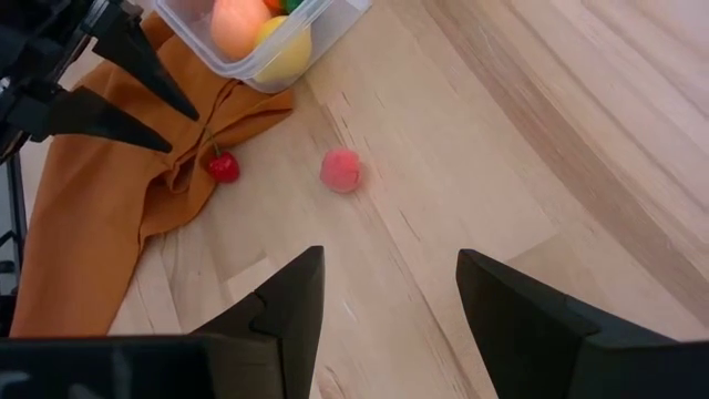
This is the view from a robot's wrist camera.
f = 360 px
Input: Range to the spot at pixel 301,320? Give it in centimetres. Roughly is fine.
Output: ~7 centimetres
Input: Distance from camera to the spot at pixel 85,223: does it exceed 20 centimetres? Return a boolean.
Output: true
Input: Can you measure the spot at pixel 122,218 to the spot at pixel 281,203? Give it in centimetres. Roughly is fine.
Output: ~15 centimetres
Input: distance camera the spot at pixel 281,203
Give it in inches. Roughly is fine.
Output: ~11 inches
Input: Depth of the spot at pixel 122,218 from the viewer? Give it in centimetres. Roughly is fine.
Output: ~32 centimetres
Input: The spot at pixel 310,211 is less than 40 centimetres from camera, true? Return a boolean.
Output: true
